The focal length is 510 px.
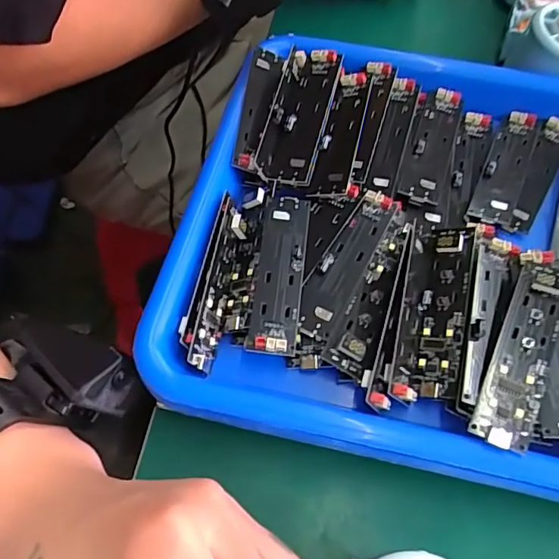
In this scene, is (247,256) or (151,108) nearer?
(247,256)

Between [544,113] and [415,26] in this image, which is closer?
[544,113]

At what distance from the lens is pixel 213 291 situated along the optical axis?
257 millimetres

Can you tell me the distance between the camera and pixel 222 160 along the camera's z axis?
289mm

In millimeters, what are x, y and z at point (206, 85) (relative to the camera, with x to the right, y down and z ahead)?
(-90, -238, 630)

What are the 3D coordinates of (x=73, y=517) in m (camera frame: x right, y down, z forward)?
(-0.073, 0.085, 0.182)

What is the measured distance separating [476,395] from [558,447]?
39 millimetres

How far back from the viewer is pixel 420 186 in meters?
0.30

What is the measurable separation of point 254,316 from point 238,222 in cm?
5.3

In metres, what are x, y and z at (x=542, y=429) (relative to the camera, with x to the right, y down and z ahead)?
(0.111, 0.064, 0.217)

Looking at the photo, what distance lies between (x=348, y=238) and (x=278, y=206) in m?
0.04

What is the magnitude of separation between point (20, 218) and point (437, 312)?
778 millimetres

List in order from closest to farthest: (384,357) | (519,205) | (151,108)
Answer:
(384,357) < (519,205) < (151,108)

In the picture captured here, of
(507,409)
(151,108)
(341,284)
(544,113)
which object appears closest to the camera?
(507,409)

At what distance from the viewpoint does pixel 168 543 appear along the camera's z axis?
16.0cm

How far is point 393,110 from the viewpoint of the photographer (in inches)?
12.90

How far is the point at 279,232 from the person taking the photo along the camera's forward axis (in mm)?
279

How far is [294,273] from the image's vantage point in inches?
10.53

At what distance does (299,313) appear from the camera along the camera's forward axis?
26.0 cm

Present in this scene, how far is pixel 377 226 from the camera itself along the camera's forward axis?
28.6 centimetres

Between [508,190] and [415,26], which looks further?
[415,26]

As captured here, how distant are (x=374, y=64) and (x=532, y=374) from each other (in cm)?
21.6

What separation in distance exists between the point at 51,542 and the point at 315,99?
0.863ft
